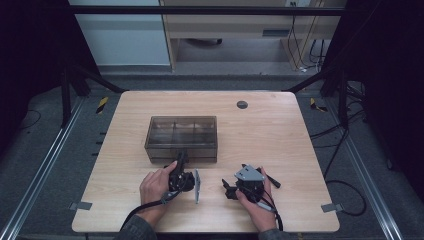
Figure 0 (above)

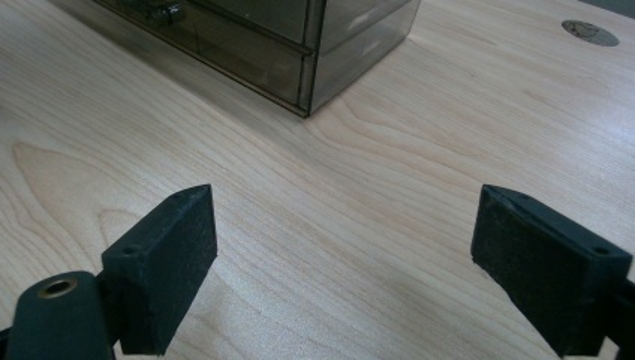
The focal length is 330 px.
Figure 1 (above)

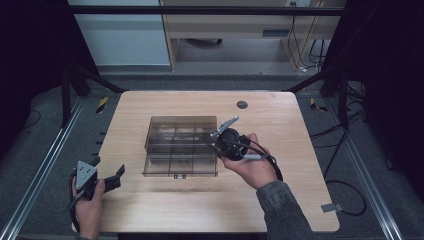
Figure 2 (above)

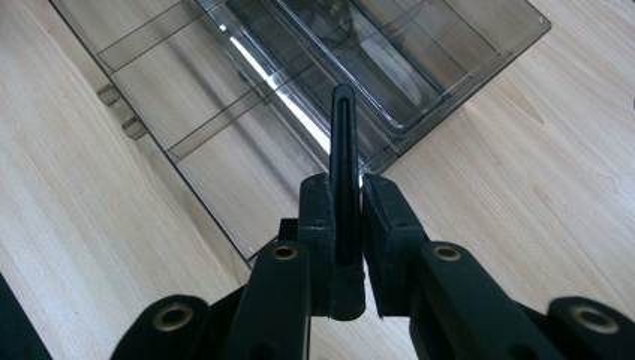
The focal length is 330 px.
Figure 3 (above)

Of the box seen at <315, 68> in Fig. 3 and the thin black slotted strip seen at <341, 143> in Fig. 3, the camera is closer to the thin black slotted strip.
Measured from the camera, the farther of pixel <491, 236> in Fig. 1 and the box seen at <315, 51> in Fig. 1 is the box seen at <315, 51> in Fig. 1.
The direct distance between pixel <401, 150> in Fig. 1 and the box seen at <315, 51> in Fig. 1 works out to 2.6 inches.
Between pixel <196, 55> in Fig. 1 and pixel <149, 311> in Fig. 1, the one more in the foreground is pixel <149, 311> in Fig. 1.
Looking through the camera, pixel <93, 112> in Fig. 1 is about 6.1 inches away.
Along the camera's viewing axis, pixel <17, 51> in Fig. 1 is 7.0 inches out.
